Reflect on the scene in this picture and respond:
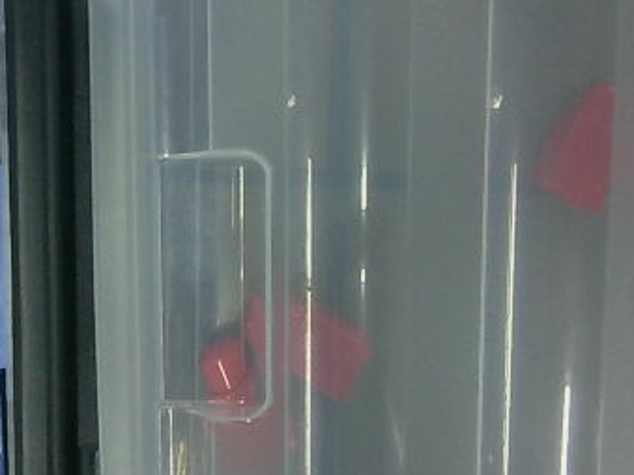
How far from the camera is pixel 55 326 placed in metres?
0.263

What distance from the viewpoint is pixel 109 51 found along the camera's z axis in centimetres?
26.3

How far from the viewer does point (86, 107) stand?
26.1 centimetres

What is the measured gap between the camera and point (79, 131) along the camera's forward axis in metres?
0.260

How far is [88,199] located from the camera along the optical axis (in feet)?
0.868

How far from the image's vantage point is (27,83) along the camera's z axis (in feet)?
0.821

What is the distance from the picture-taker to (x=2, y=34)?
9.90 inches

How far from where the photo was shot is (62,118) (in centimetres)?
25.6

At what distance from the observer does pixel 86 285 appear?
26.8 centimetres
